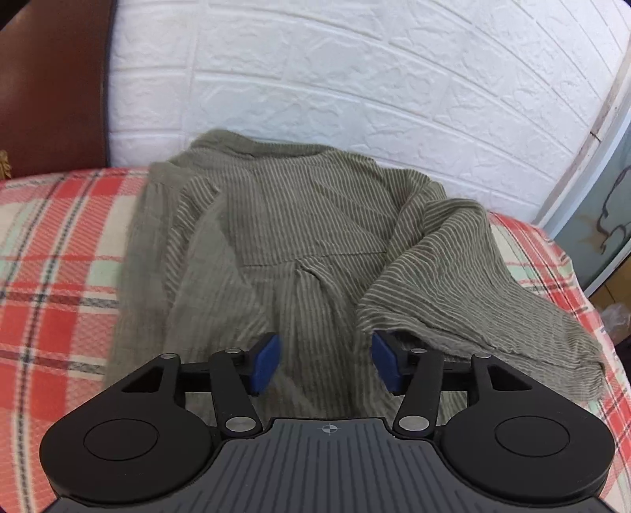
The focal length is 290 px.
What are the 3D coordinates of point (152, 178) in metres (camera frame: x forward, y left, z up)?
(0.223, 0.156, 0.079)

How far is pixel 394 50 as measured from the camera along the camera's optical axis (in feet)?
0.854

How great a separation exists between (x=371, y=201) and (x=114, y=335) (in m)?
0.252

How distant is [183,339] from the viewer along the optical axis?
0.473 feet

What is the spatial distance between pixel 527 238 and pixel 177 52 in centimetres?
55.4

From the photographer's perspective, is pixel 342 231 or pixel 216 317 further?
pixel 342 231

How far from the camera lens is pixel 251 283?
0.657 ft

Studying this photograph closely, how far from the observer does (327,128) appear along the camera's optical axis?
1.066ft

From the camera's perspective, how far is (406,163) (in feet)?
1.269

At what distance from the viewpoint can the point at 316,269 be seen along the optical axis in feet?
0.718

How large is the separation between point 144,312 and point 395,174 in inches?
10.64

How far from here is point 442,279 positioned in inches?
8.60

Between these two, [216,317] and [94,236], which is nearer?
[216,317]

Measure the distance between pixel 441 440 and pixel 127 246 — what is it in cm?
21.7

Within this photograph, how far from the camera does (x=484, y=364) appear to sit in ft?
0.274

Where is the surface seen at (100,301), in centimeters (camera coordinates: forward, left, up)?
(16.3, 15.9, -2.4)

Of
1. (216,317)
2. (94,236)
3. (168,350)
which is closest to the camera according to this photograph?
(168,350)
